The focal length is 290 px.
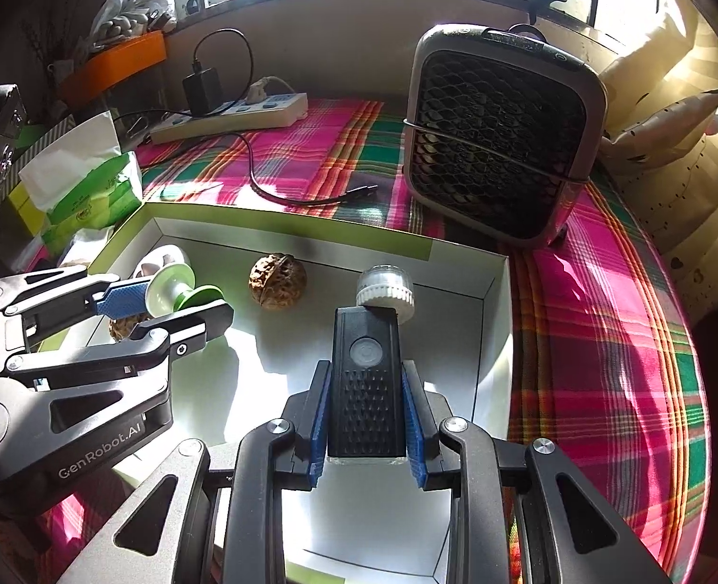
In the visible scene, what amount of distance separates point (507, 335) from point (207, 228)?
18.0 centimetres

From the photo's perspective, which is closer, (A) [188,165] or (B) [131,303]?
(B) [131,303]

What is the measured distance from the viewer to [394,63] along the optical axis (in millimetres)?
351

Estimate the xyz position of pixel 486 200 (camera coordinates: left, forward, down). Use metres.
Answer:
(-0.074, 0.155, -0.054)

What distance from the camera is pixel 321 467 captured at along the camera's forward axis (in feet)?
0.25

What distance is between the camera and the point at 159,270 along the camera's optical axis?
0.12 m

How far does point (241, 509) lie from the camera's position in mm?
47

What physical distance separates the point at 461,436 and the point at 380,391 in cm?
3.7

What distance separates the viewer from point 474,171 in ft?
0.49

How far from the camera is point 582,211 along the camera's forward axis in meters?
0.21

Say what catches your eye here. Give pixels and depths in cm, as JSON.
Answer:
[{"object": "black flashlight", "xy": [367, 381], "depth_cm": 10.4}]

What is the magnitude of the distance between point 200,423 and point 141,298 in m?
0.07

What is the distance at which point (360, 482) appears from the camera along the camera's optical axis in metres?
0.10

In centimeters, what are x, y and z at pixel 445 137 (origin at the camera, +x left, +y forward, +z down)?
(-4.9, 14.6, -8.8)

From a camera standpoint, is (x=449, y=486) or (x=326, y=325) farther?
(x=326, y=325)

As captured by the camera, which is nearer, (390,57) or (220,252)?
(220,252)

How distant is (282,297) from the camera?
0.14 metres

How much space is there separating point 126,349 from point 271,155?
0.777 feet
